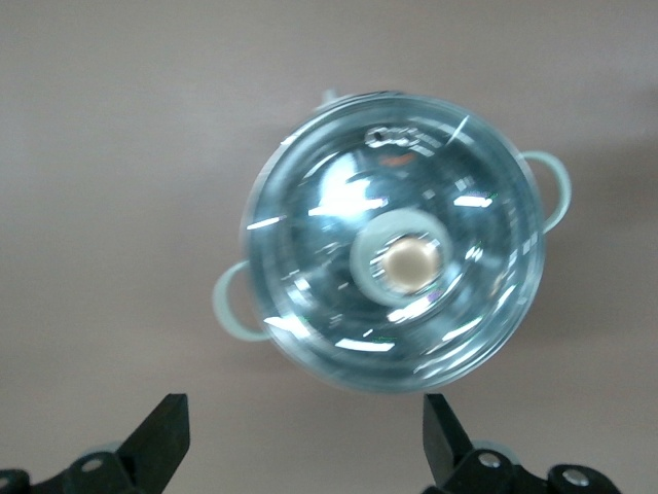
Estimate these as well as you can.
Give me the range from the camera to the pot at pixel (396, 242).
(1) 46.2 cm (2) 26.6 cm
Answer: (2) 26.6 cm
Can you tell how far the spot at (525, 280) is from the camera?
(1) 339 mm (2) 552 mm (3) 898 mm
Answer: (1) 339 mm
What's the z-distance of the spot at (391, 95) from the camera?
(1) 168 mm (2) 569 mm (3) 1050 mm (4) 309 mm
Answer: (4) 309 mm
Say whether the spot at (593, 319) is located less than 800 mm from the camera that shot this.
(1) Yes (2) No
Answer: (1) Yes
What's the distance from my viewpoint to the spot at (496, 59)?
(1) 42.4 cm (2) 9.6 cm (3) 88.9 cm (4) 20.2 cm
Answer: (1) 42.4 cm
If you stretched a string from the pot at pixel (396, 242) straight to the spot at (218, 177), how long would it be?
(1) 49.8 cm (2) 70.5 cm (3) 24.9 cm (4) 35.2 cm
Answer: (3) 24.9 cm
